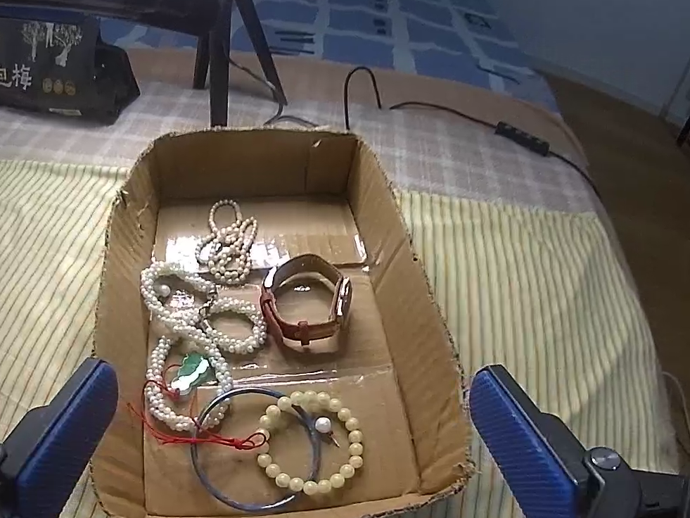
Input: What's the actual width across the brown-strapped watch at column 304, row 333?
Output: Around 57 mm, I'd say.
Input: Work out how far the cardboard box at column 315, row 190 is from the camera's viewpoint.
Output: It's 356 mm away.
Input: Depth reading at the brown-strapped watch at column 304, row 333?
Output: About 254 mm.
